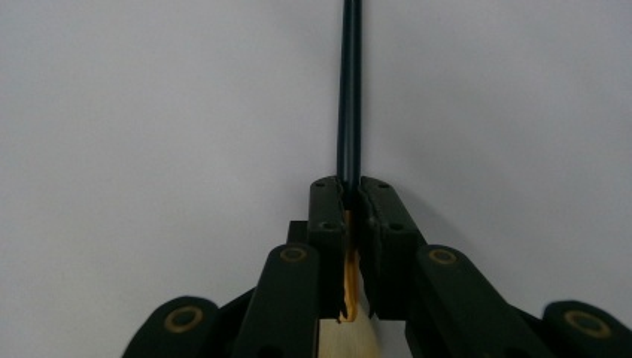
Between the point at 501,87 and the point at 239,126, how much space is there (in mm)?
92

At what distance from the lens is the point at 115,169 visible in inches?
4.50

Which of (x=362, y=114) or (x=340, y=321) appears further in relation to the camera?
(x=362, y=114)

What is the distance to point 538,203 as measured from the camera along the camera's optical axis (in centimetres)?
10.7

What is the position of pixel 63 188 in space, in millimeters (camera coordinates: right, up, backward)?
(-90, -3, -114)

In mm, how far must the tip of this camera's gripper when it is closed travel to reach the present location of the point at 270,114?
38

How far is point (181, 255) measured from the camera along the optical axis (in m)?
0.110

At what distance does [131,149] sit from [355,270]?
8.8 cm

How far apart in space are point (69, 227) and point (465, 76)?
14.9cm

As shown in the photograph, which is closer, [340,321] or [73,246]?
[340,321]

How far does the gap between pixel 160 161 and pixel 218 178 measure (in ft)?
0.072

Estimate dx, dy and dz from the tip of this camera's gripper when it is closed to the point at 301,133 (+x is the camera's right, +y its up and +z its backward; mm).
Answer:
(-14, 22, 0)

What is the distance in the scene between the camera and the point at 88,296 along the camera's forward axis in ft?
0.363

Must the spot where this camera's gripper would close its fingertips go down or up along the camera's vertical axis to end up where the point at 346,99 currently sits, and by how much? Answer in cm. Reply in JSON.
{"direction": "up", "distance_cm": 3.4}

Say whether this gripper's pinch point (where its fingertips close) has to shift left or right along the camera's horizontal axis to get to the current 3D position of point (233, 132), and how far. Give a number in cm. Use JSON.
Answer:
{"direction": "left", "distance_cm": 3.8}

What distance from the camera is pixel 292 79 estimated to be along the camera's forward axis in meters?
0.114

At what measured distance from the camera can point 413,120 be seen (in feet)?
0.366

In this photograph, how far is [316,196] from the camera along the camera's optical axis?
0.085 m

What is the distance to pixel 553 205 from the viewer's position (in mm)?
107

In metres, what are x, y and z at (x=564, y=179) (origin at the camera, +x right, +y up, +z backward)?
(0.083, 0.000, -0.108)

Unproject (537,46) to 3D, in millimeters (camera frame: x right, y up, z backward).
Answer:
(77, 46, -112)

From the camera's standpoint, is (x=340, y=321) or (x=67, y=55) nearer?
(x=340, y=321)

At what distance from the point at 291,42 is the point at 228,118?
3.5 cm

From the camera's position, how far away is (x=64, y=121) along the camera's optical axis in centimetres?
11.7

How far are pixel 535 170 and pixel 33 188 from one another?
0.175m
